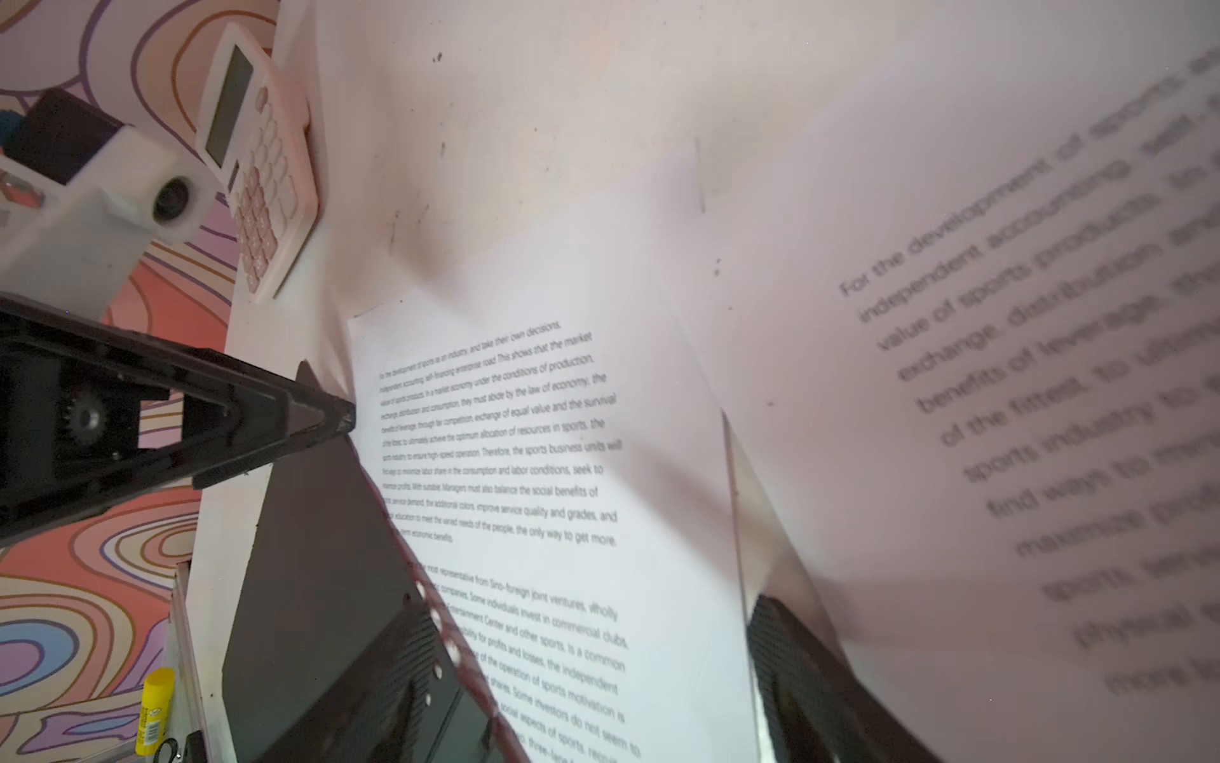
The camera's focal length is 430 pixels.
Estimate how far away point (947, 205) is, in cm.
8.0
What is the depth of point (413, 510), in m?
0.193
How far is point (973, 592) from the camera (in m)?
0.075
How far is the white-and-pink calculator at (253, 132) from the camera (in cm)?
28.8
